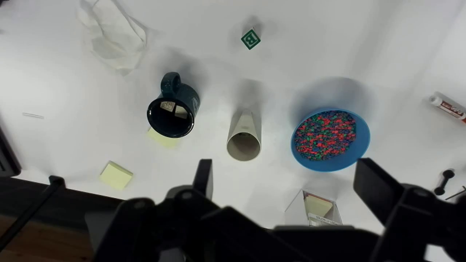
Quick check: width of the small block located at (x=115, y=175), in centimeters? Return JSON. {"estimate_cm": 8.2}
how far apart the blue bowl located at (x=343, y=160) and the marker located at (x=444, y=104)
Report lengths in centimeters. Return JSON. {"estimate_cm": 24.2}
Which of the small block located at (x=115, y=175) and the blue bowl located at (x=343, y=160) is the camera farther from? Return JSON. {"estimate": "small block"}
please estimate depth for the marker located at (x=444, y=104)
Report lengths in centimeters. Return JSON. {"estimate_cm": 58.6}
